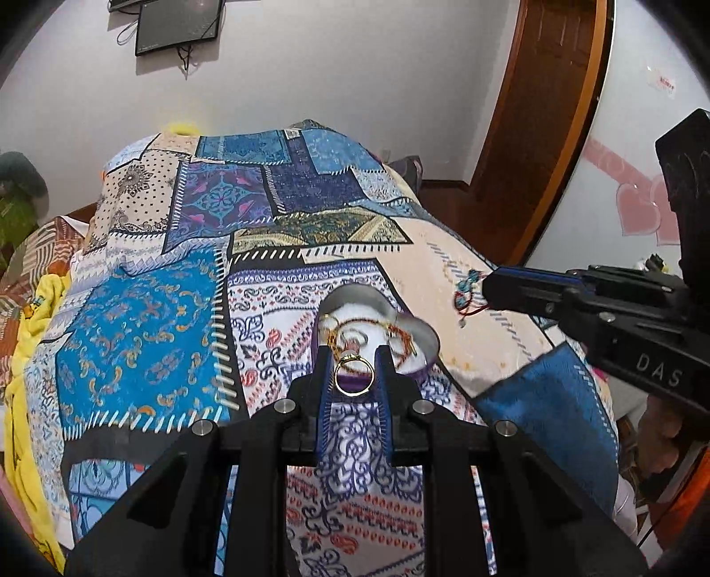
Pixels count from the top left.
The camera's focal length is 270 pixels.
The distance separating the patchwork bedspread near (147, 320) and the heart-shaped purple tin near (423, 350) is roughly 0.250 meters.
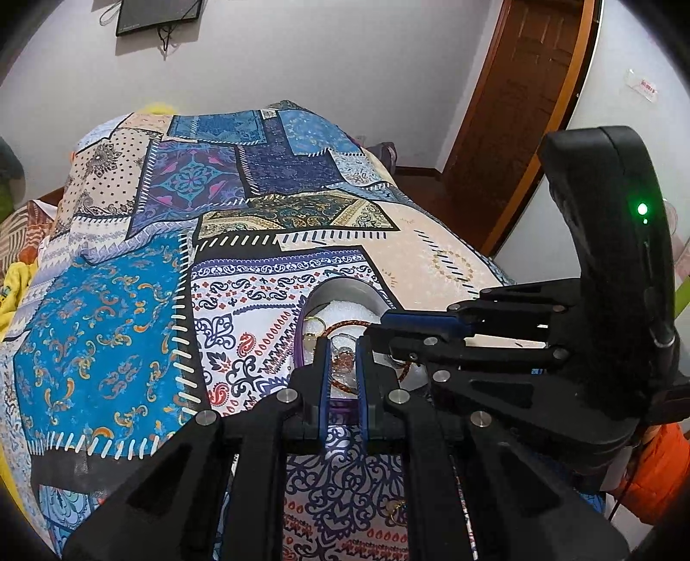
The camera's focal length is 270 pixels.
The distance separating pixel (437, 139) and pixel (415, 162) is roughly 0.276 meters.
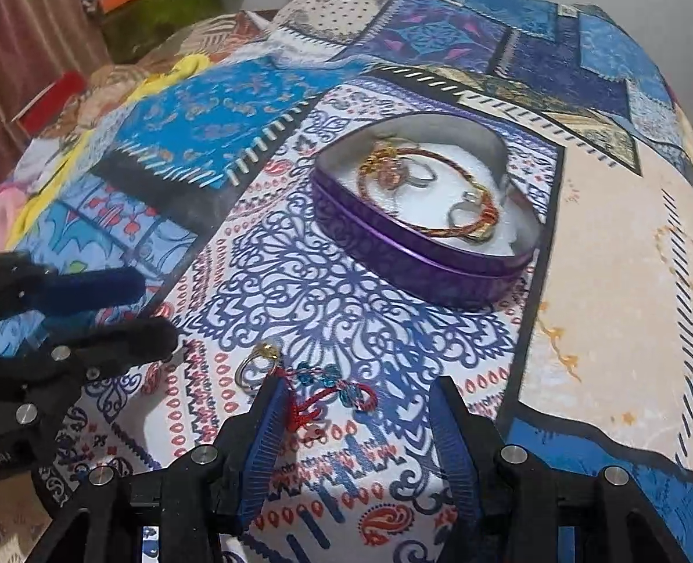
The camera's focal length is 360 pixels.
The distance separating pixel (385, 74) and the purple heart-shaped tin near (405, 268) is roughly 0.190 meters.
